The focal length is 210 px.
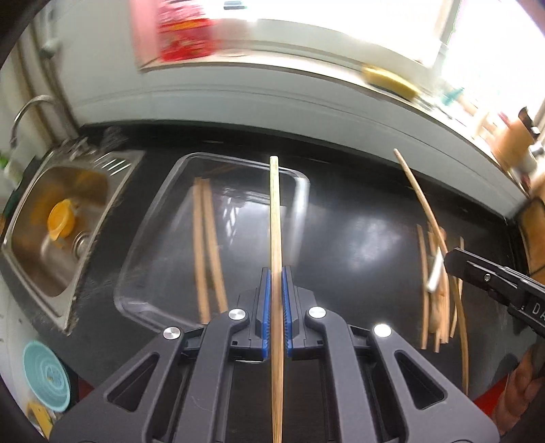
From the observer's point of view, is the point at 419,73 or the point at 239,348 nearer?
the point at 239,348

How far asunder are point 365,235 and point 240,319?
0.995 feet

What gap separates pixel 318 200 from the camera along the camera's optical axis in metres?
0.353

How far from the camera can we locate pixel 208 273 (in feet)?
0.894

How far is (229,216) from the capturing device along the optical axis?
320 mm

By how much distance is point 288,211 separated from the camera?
0.331 meters

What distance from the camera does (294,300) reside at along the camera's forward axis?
0.296 feet

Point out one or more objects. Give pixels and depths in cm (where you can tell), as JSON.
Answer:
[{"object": "clear rectangular plastic tray", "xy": [143, 272]}, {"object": "pale wooden chopstick", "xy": [274, 218], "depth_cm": 14.2}]

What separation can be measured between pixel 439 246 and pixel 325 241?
0.200 meters

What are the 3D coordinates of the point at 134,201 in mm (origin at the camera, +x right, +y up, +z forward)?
(-252, 36, 317)

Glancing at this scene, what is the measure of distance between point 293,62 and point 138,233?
360 millimetres

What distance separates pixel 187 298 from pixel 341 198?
29.9cm

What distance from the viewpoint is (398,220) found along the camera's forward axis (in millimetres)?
353

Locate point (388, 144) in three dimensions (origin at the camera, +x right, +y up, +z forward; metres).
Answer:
(0.225, 0.150, 0.345)

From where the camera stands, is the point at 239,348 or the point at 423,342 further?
the point at 423,342

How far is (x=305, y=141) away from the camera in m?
0.373

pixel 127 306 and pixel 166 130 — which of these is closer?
pixel 127 306

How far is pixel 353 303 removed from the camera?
0.271 meters
